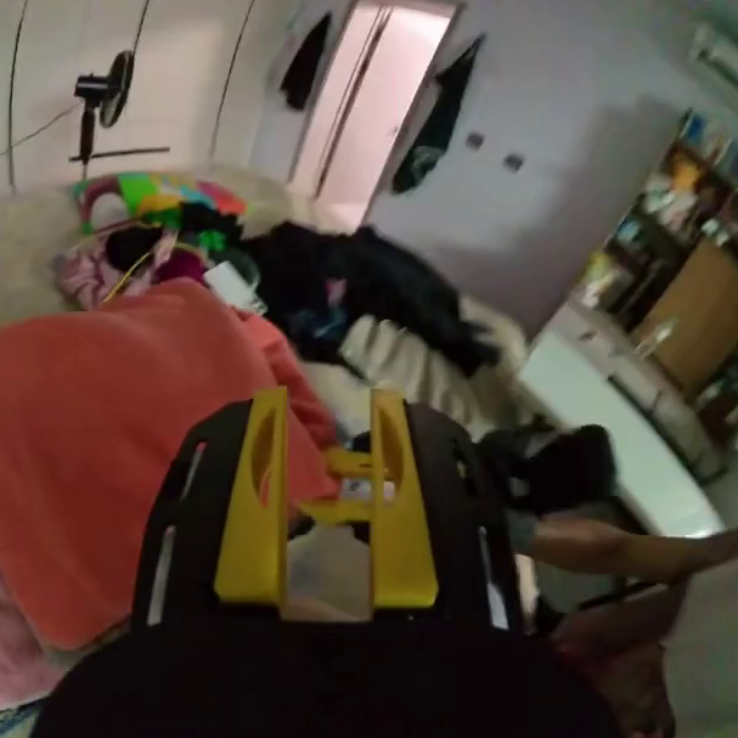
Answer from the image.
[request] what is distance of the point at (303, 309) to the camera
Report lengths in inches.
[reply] About 32.1 inches
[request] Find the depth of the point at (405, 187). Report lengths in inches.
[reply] About 87.2 inches
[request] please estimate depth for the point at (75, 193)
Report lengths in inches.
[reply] About 35.0 inches
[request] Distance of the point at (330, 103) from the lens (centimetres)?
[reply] About 224.6 centimetres
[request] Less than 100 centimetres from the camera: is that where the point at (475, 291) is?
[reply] Nope
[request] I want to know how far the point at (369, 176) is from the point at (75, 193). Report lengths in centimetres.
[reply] About 205.9 centimetres
